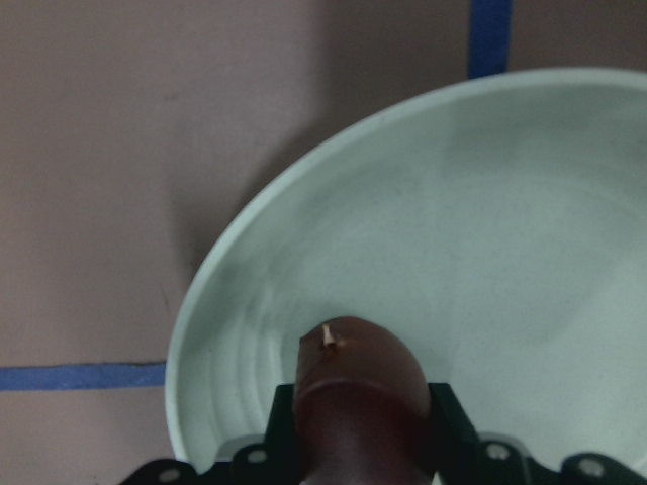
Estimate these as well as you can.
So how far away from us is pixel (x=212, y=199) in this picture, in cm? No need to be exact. Estimated at 14 cm.
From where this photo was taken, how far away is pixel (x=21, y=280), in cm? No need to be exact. Depth: 15 cm.
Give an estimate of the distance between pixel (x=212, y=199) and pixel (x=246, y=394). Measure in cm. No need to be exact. Straight line: 7 cm.
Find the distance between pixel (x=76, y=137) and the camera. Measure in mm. Somewhere near 131 mm.
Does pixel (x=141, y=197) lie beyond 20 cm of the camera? No.
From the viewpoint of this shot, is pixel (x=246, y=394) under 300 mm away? Yes.
